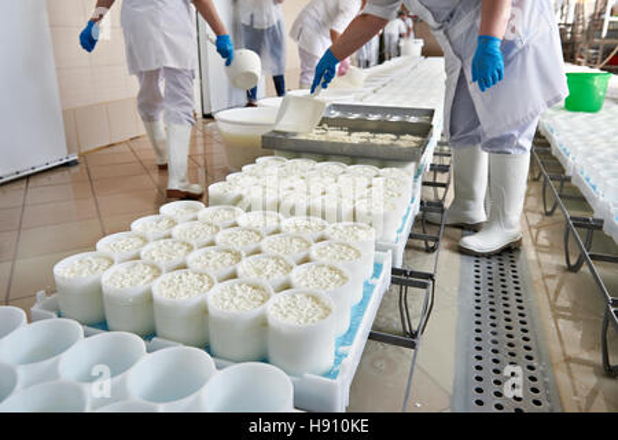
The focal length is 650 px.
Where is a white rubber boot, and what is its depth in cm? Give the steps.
Position in the image: (501, 206)
Edges: (488, 255), (517, 154)
Apparent size = sqrt((517 - 488)^2 + (255 - 154)^2) = 105 px
Real size ≈ 37.5 cm
Depth = focal length * real size / apparent size = 650 * 37.5 / 105 = 232.1 cm
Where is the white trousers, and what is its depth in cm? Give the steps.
Position in the image: (474, 131)
Edges: (451, 109), (529, 150)
Apparent size = sqrt((529 - 451)^2 + (150 - 109)^2) = 88 px
Real size ≈ 31.8 cm
Depth = focal length * real size / apparent size = 650 * 31.8 / 88 = 234.9 cm
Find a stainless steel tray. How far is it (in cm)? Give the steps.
Position in the image: (357, 147)
Edges: (262, 142), (431, 136)
Apparent size = sqrt((431 - 262)^2 + (142 - 136)^2) = 169 px
Real size ≈ 54.4 cm
Depth = focal length * real size / apparent size = 650 * 54.4 / 169 = 209.2 cm
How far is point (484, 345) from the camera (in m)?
1.877
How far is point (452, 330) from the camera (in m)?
1.939
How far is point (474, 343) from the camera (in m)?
1.885
